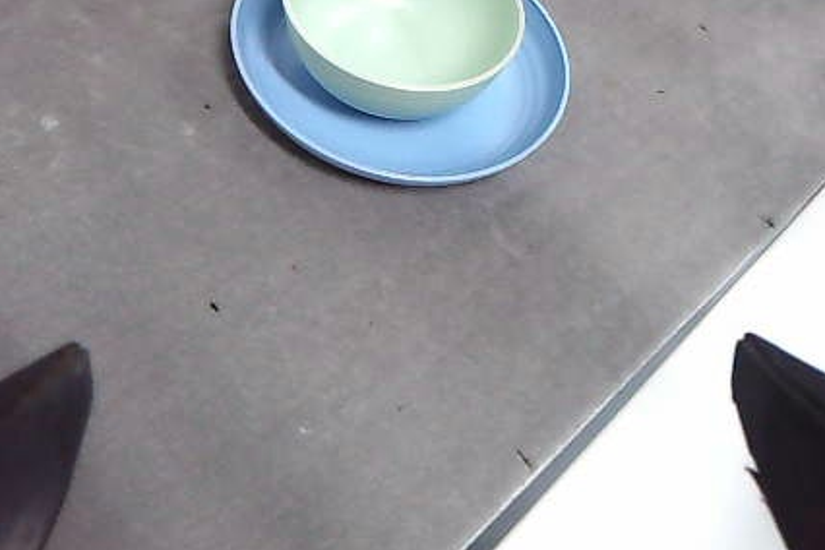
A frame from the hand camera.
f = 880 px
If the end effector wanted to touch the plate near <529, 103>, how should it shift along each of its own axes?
The TCP reaches the plate near <529, 103> after a tool-frame translation of 6.6 centimeters right, 8.3 centimeters down and 38.8 centimeters forward.
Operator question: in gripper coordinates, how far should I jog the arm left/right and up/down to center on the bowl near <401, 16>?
In the gripper's own frame, pointing the fingers straight at the bowl near <401, 16> calls for a shift of 1.0 centimeters left and 4.2 centimeters down.
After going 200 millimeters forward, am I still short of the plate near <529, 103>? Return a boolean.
true
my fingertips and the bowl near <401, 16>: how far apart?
The bowl near <401, 16> lies roughly 44.3 centimeters from the fingertips.
